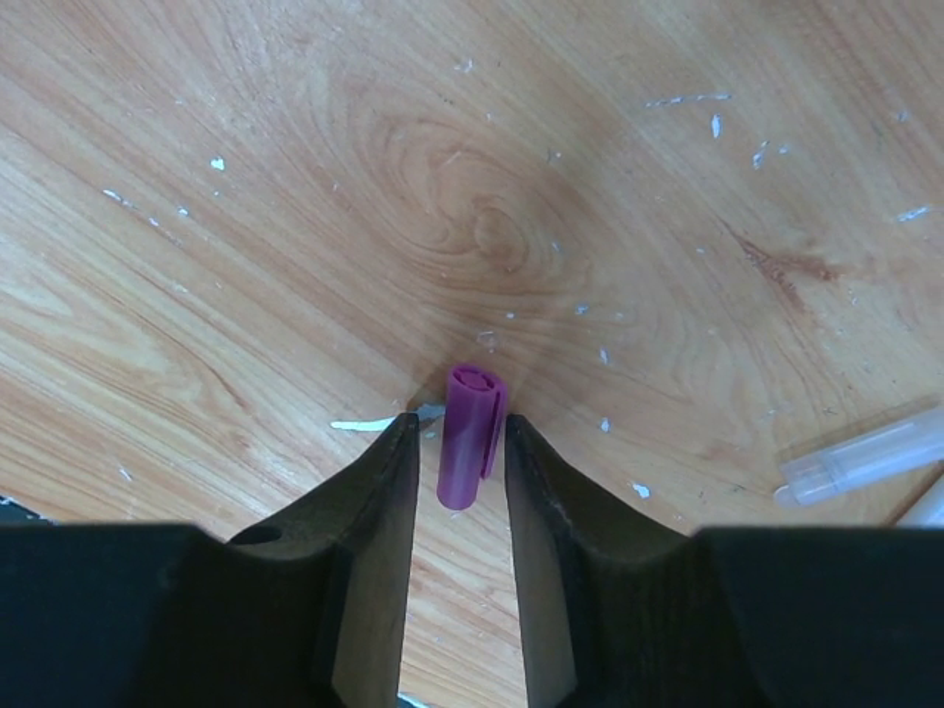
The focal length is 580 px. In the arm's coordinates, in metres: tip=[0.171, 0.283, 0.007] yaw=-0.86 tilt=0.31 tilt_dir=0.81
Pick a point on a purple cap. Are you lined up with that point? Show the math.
Purple cap: at (477, 394)
Spot straight below the gripper: (443, 425)
Gap right in the image ≈ 0.009 m
Gap up in the image ≈ 0.013 m
Image right, in the arm's axes = (cos(yaw), sin(yaw)) = (cos(-0.86), sin(-0.86)) = (0.652, -0.758)
Image up, in the arm's axes = (-sin(yaw), cos(yaw)) = (0.758, 0.652)
Move = gap right · image right + gap up · image up = 0.009 · (0.652, -0.758) + 0.013 · (0.758, 0.652) = (0.016, 0.002) m
Target = tip + move = (0.171, 0.283) + (0.016, 0.002) = (0.187, 0.285) m
Length of the move = √(0.016² + 0.002²) = 0.016 m
Lined up (within 0.02 m)? 0.016 < 0.02, so yes
